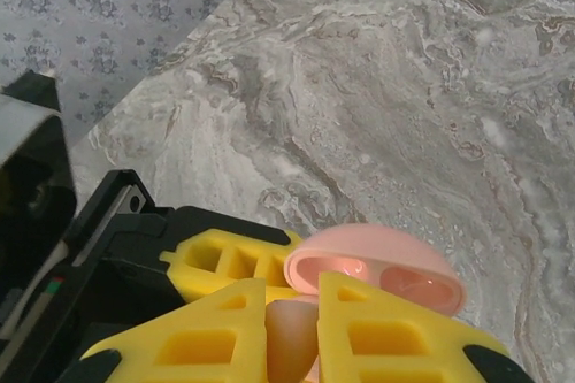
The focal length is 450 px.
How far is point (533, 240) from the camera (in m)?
0.329
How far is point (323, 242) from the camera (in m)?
0.119
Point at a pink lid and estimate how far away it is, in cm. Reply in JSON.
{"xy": [380, 254], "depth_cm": 11.4}
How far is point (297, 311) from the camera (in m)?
0.083
